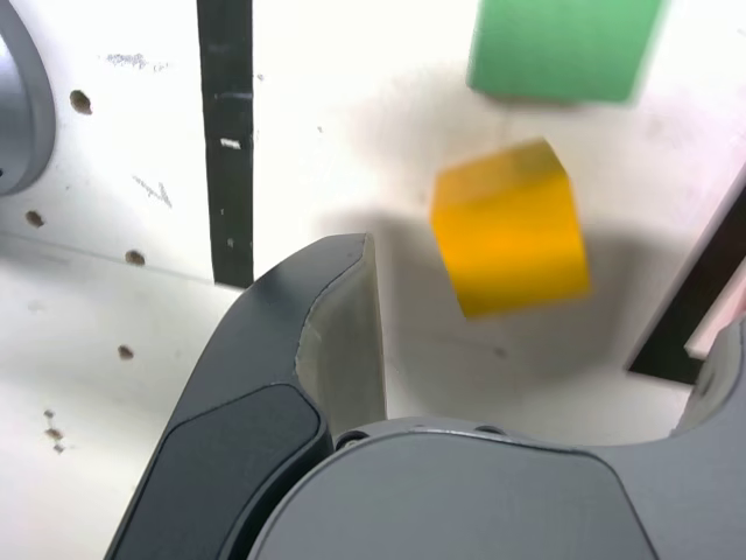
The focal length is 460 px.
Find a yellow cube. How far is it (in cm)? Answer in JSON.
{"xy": [504, 221], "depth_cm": 13.1}
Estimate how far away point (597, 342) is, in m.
0.193
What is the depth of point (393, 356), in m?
0.218
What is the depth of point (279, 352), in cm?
8.1
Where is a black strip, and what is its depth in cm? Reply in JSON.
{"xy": [224, 98], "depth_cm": 16.8}
